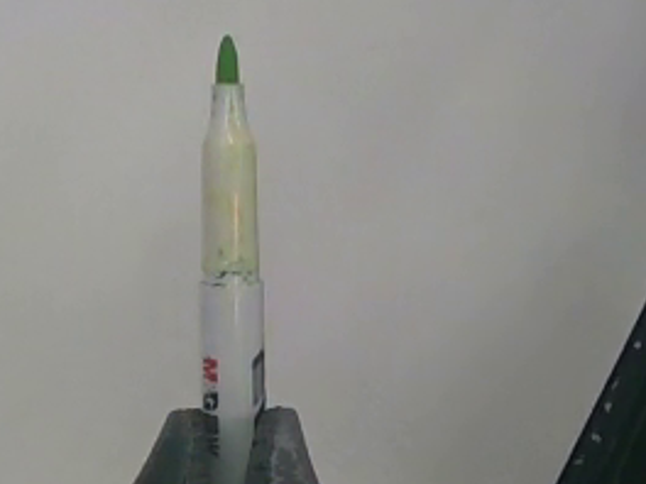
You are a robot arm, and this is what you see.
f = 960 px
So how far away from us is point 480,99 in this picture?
391 mm or so.

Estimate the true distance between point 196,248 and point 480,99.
That's roughly 147 mm.

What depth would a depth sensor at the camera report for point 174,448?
It's 122 mm away.

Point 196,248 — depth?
Somewhere near 308 mm.

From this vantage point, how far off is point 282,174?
333 mm from the camera.

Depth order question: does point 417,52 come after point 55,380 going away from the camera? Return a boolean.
true

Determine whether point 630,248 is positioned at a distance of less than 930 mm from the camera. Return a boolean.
true

